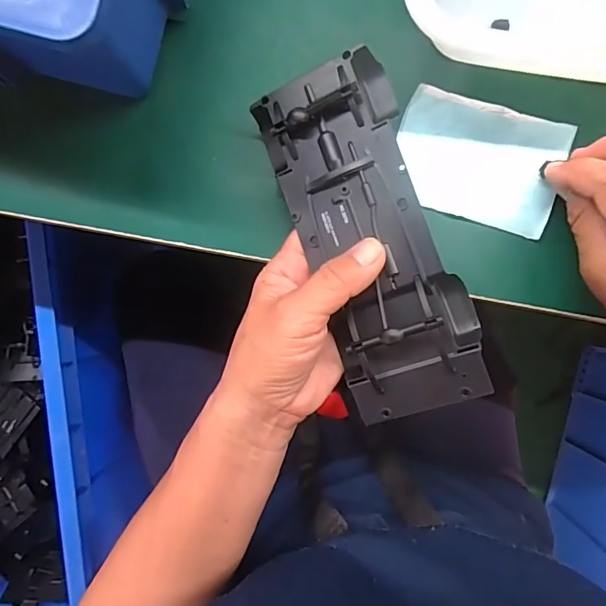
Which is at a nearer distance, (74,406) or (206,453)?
(206,453)

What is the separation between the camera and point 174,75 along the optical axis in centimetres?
29.9

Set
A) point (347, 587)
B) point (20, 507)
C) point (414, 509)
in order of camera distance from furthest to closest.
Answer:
point (20, 507), point (414, 509), point (347, 587)

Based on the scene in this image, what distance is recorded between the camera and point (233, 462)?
0.261 m

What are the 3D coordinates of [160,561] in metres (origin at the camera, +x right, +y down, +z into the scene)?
(-0.081, 0.146, 0.265)

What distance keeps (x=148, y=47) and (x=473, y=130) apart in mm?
200

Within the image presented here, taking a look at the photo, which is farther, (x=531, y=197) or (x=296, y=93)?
(x=531, y=197)

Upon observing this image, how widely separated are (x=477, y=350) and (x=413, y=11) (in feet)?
0.573

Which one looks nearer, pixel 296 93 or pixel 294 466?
pixel 296 93

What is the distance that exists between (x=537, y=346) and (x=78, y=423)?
3.068 ft

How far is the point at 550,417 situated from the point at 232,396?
991 millimetres

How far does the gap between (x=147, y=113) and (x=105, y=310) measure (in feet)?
1.055

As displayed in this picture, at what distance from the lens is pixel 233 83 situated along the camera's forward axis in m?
0.297

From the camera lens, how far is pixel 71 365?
0.509 m

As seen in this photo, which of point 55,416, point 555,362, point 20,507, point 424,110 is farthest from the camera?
point 555,362

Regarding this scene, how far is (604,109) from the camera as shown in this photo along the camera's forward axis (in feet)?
0.926

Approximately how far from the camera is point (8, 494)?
2.194ft

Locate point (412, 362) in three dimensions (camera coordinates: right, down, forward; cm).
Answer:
(5.9, 3.2, 25.2)

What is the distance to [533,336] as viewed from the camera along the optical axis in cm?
104.5

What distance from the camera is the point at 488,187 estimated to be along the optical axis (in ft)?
0.961

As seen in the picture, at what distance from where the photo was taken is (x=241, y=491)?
0.275 metres

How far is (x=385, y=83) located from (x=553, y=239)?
13.7cm

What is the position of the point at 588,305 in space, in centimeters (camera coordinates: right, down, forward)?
(17.0, 0.2, 27.8)
